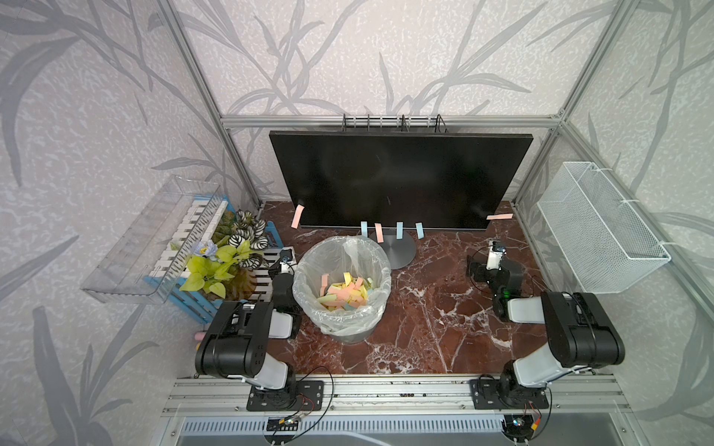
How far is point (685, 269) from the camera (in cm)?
57.9
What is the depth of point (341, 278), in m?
0.88
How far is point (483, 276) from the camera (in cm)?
86.5
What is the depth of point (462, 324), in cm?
88.5
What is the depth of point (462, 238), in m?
1.10
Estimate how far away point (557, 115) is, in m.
0.95
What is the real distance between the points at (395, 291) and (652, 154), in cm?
78.9
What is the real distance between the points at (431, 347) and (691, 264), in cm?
63.6
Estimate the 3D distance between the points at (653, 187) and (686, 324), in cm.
32.1
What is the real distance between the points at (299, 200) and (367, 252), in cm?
29.9
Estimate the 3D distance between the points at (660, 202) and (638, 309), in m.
0.28
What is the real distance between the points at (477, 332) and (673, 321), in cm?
44.9
